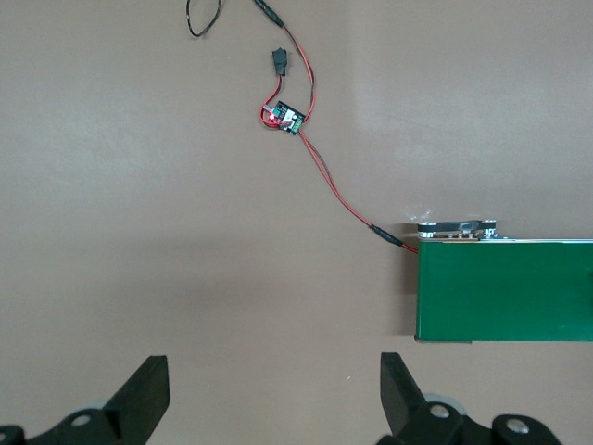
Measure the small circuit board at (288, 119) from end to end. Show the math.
Actual size ~ 4.9 cm
Endpoints: (273, 110), (300, 126)
Size in pixels = sqrt((300 - 273)**2 + (126 - 110)**2) = 31 px
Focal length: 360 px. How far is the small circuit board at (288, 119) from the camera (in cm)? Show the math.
Depth = focal length * actual size / size in pixels = 360 * 4.9 / 31 = 56.9 cm
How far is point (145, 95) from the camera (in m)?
0.576
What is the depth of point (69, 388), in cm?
65.4
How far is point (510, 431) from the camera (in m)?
0.094
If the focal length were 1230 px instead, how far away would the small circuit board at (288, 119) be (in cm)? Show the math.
Depth = focal length * actual size / size in pixels = 1230 * 4.9 / 31 = 194.4 cm
